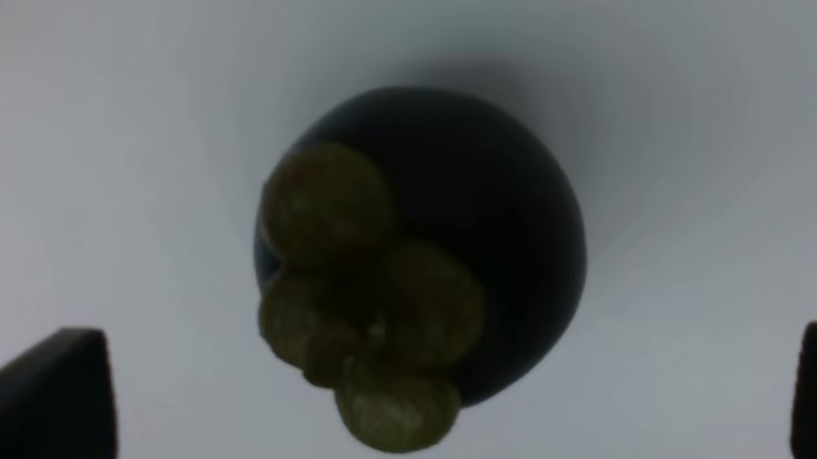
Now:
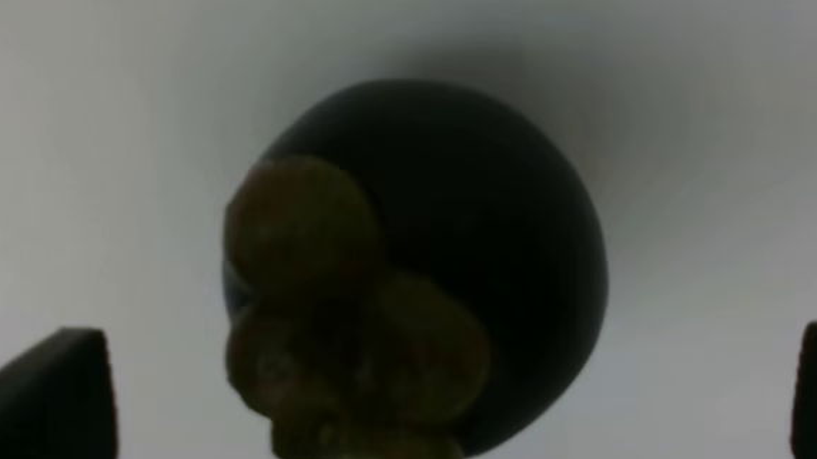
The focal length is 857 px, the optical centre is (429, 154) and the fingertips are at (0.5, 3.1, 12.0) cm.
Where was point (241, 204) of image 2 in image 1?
[278, 181]
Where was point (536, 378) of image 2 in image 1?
[524, 336]
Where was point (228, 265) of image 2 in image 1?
[264, 234]
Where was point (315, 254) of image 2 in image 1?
[339, 223]
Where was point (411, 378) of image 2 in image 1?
[417, 329]
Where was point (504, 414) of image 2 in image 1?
[495, 366]
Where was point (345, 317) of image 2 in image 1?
[362, 278]
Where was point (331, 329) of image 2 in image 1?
[350, 289]
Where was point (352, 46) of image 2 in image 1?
[369, 59]
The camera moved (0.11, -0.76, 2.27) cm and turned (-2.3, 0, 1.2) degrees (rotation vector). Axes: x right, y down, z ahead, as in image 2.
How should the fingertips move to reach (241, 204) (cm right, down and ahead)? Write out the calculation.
Same point in image 1: (278, 181)
Lens distortion: small
Corrected for the turn = (278, 181) rotated by (2.3, 0, -1.2) degrees = (278, 150)
Parallax in y = 150 − 204 = -54 px
Pixels from centre = 150 − 154 = -4 px
Depth = (focal length × move down − pixels from centre × move ahead) / parallax = (857 × (-0.76) − (-4) × 2.27) / (-54) = (-651.32 − (-9.08)) / (-54) = -642.24 / (-54) = 11.9 cm
Right of the camera = (x − centre x) × depth / focal length = (241 − 429) × 11.9 / 857 = -2.6 cm
Down from the camera = (y − centre y) × depth / focal length = (204 − 154) × 11.9 / 857 = 0.7 cm
From the fingertips = (right, down, depth) − fingertips = (-2.6, 0.7, 11.9) − (0.5, 3.1, 12.0) = (-3.1, -2.4, -0.1) cm
Is that point where the fingertips would close? no
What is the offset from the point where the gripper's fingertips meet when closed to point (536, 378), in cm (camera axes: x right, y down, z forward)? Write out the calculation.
Same point in image 1: (524, 336)
Lens distortion: small
Corrected for the turn = (524, 336) rotated by (2.3, 0, -1.2) degrees = (527, 298)
Parallax in y = 298 − 378 = -80 px
Pixels from centre = 298 − 154 = 144 px
Depth = (focal length × move down − pixels from centre × move ahead) / parallax = (857 × (-0.76) − 144 × 2.27) / (-80) = (-651.32 − 326.88) / (-80) = -978.2 / (-80) = 12.2 cm
Right of the camera = (x − centre x) × depth / focal length = (536 − 429) × 12.2 / 857 = 1.5 cm
Down from the camera = (y − centre y) × depth / focal length = (378 − 154) × 12.2 / 857 = 3.2 cm
From the fingertips = (right, down, depth) − fingertips = (1.5, 3.2, 12.2) − (0.5, 3.1, 12.0) = (1.0, 0.1, 0.2) cm
Is that point where the fingertips would close? yes
